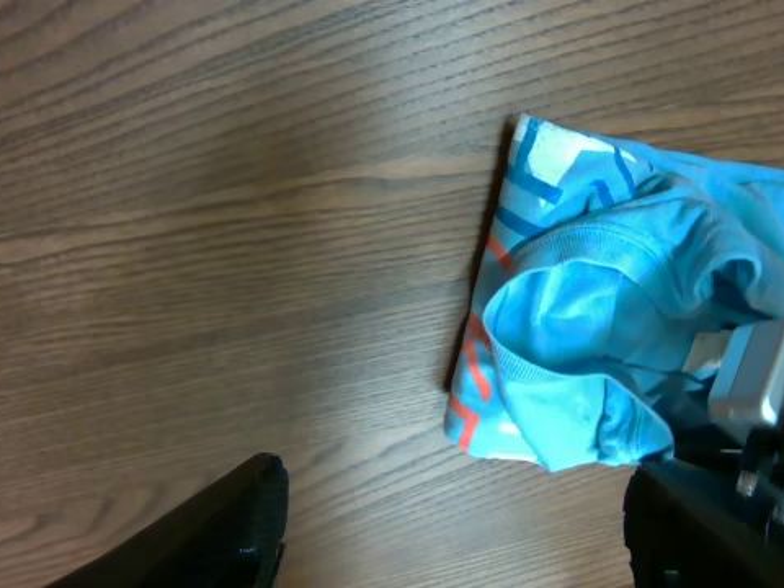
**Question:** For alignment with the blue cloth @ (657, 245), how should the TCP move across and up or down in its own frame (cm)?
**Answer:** right: 9.6cm, down: 2.0cm

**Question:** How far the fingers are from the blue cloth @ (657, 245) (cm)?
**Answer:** 19.9cm

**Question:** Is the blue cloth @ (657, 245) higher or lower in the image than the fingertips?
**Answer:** higher

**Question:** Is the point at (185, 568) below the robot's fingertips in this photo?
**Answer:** yes

